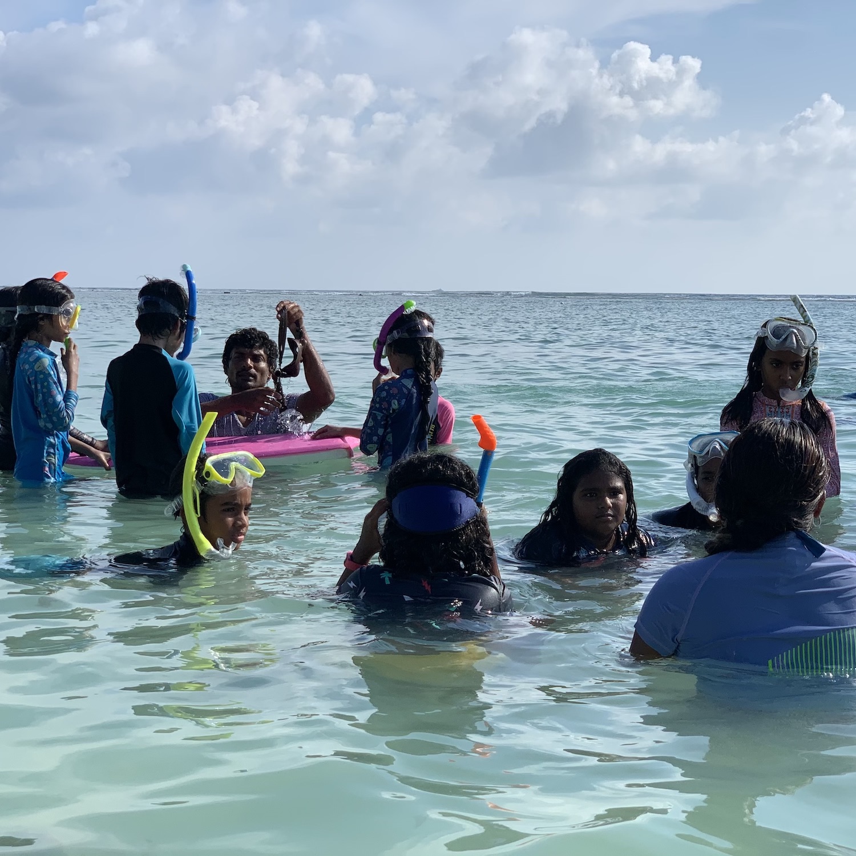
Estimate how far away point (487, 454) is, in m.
4.14
